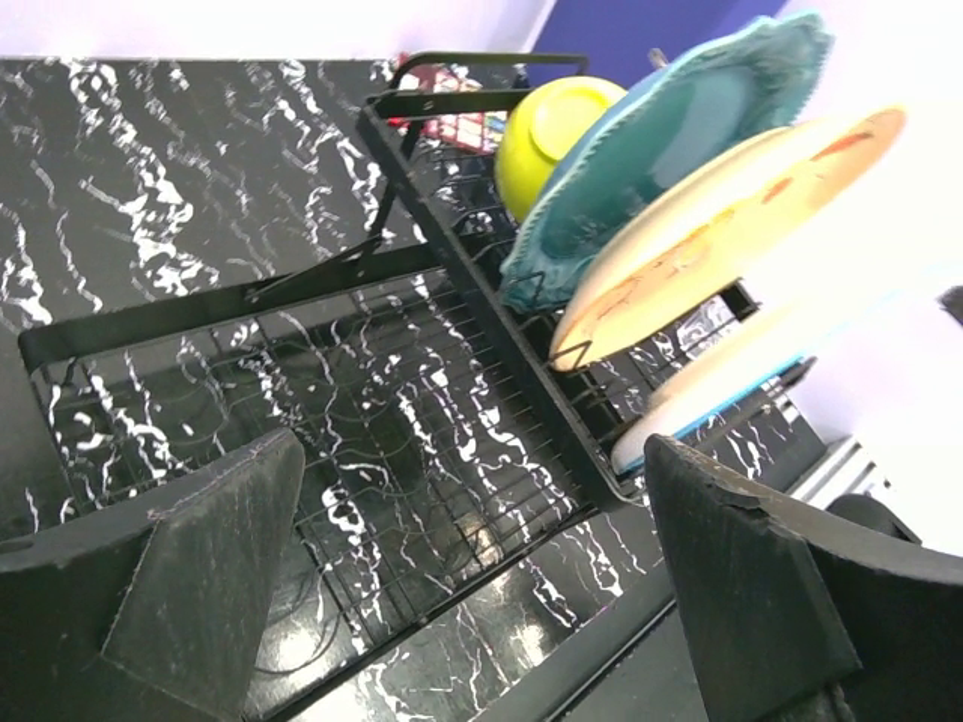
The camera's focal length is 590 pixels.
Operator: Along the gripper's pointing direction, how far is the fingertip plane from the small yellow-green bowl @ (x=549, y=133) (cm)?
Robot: 25.6 cm
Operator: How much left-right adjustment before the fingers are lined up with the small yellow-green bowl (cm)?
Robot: right 4.0 cm
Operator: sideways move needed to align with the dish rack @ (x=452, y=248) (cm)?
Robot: left 1.5 cm
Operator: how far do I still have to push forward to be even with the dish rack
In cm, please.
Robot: 15.8 cm
